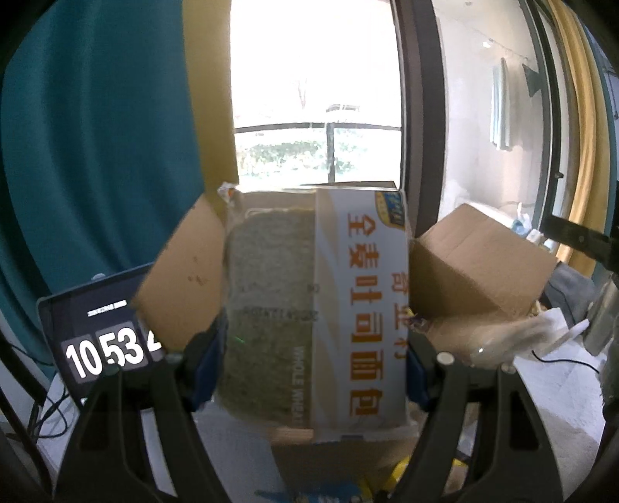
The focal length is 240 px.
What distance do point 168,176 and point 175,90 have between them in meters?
0.087

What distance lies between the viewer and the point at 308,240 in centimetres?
10.0

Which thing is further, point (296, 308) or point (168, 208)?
point (168, 208)

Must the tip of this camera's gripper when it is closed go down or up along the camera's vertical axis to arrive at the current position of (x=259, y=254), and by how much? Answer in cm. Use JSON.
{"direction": "up", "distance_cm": 3.3}

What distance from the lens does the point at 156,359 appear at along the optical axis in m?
0.227

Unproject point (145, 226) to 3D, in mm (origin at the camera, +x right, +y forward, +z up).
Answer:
(-184, 222, 27)

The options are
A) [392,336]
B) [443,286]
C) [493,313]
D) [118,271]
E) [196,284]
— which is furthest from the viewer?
[443,286]

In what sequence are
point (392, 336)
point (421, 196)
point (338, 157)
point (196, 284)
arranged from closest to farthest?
point (392, 336) → point (196, 284) → point (421, 196) → point (338, 157)

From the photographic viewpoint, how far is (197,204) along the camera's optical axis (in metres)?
0.210

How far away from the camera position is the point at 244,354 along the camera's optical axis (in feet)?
0.280

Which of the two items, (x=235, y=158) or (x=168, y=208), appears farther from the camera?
(x=235, y=158)

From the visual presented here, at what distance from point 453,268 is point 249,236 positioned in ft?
0.968

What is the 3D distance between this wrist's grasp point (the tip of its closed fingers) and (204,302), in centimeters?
6.6

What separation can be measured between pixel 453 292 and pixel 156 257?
396 mm

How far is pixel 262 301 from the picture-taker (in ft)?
0.301

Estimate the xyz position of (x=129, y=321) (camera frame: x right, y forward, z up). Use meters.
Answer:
(-0.216, 0.218, -0.087)

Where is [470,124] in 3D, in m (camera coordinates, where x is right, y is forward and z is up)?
(1.523, 1.604, 1.185)

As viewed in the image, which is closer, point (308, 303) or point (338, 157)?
point (308, 303)

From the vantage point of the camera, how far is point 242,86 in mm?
1352

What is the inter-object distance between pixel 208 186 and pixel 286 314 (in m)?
0.210

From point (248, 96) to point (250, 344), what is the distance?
1.788 m

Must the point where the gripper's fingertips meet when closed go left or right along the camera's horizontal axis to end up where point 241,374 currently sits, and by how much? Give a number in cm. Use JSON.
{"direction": "left", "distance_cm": 2.6}

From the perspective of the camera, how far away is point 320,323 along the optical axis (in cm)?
9.0

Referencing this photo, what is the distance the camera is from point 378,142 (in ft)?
5.912

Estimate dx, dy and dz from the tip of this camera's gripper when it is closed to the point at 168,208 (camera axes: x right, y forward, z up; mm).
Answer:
(-147, 86, 79)

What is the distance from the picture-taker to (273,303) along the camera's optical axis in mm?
92

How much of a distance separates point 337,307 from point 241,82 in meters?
1.805
